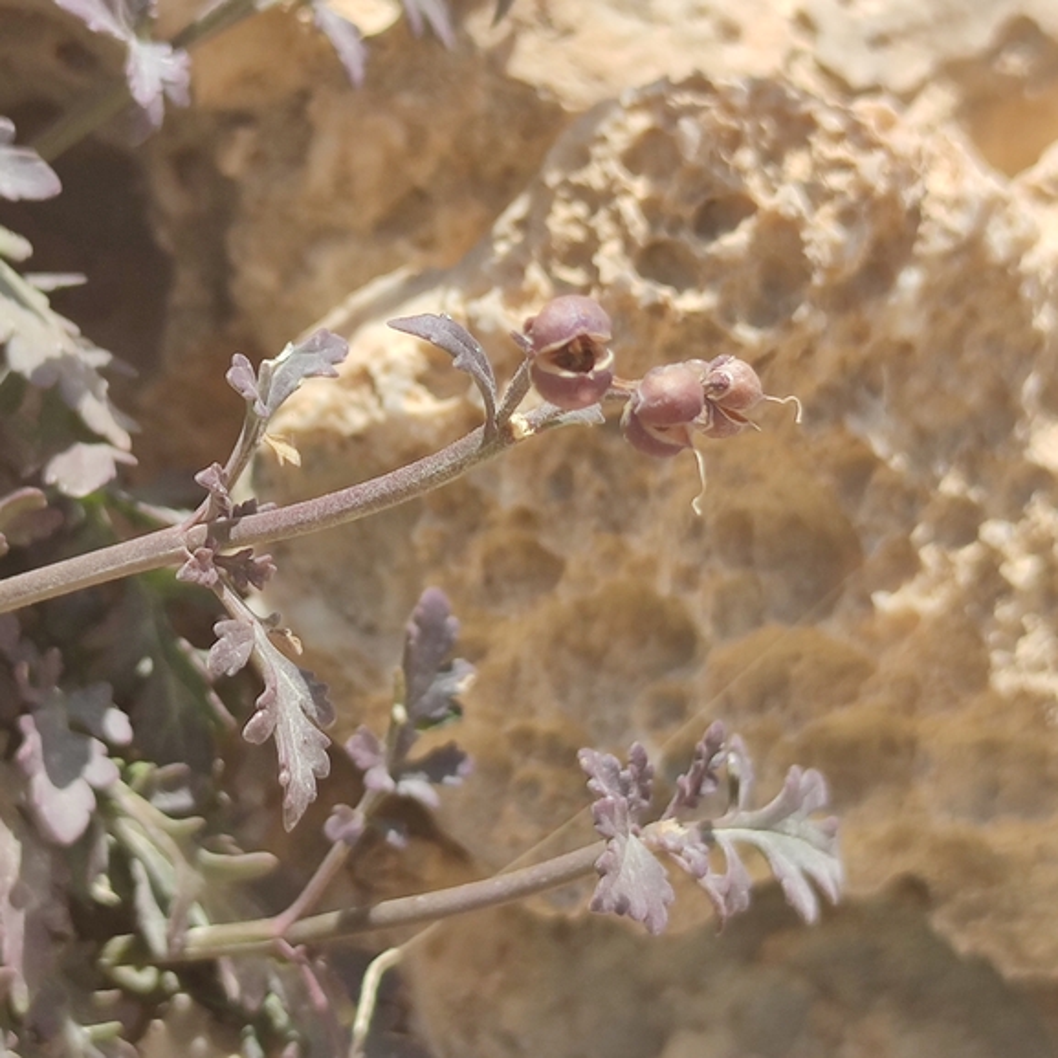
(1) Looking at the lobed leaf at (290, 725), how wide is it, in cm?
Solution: 0.5 cm
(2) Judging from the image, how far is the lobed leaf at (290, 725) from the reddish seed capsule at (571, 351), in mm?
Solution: 27 mm
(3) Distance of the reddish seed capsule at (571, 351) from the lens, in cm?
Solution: 7.7 cm
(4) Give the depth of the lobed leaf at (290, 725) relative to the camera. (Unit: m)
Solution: 0.093 m
